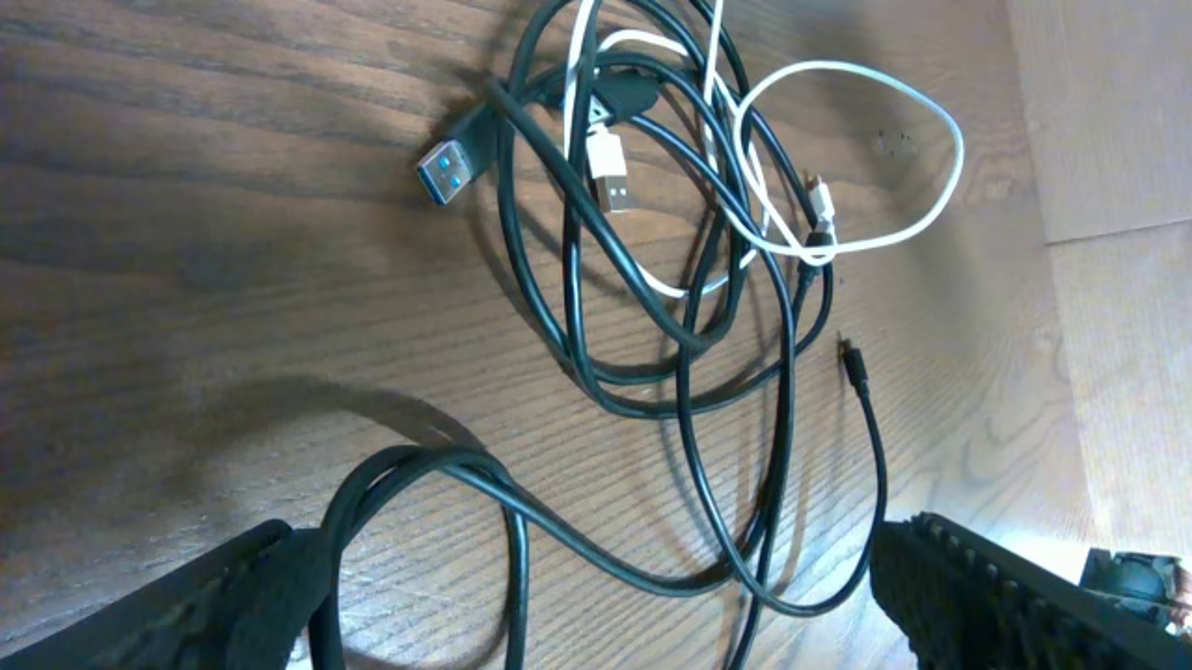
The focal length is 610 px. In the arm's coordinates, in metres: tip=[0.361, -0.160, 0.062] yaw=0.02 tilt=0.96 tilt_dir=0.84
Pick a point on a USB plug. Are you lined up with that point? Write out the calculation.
USB plug: at (447, 168)
Going straight down, the gripper lands at: (389, 513)
Gap right in the image ≈ 0.007 m
Gap up in the image ≈ 0.090 m
Image right, in the arm's axes = (cos(yaw), sin(yaw)) = (cos(0.02), sin(0.02)) = (1.000, 0.020)
Image up, in the arm's axes = (-sin(yaw), cos(yaw)) = (-0.020, 1.000)
Move = gap right × image right + gap up × image up = 0.007 × (1.000, 0.020) + 0.090 × (-0.020, 1.000) = (0.005, 0.090) m
Target = tip + move = (0.361, -0.160) + (0.005, 0.090) = (0.366, -0.070) m
Distance to move = √(0.005² + 0.090²) = 0.090 m
Lined up (within 0.02 m)? 0.090 ≥ 0.02, so no
